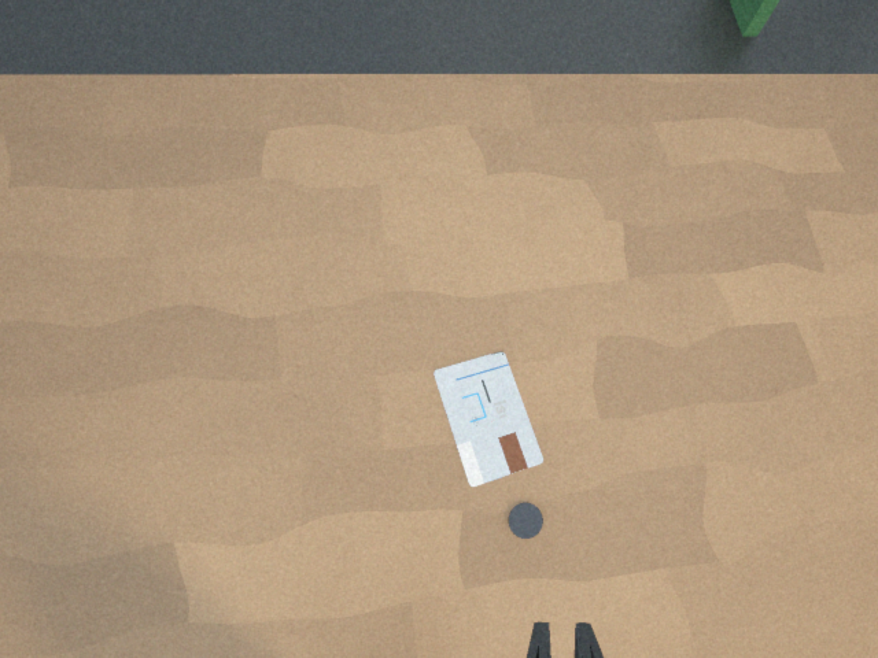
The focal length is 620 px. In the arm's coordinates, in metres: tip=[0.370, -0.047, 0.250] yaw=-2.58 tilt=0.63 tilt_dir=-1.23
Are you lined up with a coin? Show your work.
Coin: at (526, 520)
Spot straight below the gripper: (472, 610)
Error right in the picture ≈ 0.033 m
Error up in the picture ≈ 0.055 m
Picture right, in the arm's axes = (cos(yaw), sin(yaw)) = (cos(-2.58), sin(-2.58)) = (-0.846, -0.533)
Picture up, in the arm's axes = (-sin(yaw), cos(yaw)) = (0.533, -0.846)
Move = error right · picture right + error up · picture up = 0.033 · (-0.846, -0.533) + 0.055 · (0.533, -0.846) = (0.001, -0.064) m
Goal = tip + move = (0.370, -0.047) + (0.001, -0.064) = (0.371, -0.111) m
Length of the move = √(0.001² + (-0.064)²) = 0.064 m
Lined up (within 0.02 m)? 0.064 ≥ 0.02, so no
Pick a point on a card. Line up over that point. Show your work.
Card: at (487, 418)
Spot straight below the gripper: (472, 610)
Error right in the picture ≈ 0.006 m
Error up in the picture ≈ 0.123 m
Picture right, in the arm's axes = (cos(yaw), sin(yaw)) = (cos(-2.58), sin(-2.58)) = (-0.846, -0.533)
Picture up, in the arm's axes = (-sin(yaw), cos(yaw)) = (0.533, -0.846)
Move = error right · picture right + error up · picture up = 0.006 · (-0.846, -0.533) + 0.123 · (0.533, -0.846) = (0.060, -0.107) m
Goal = tip + move = (0.370, -0.047) + (0.060, -0.107) = (0.430, -0.154) m
Length of the move = √(0.060² + (-0.107)²) = 0.123 m
Lined up already (within 0.02 m)? 0.123 ≥ 0.02, so no
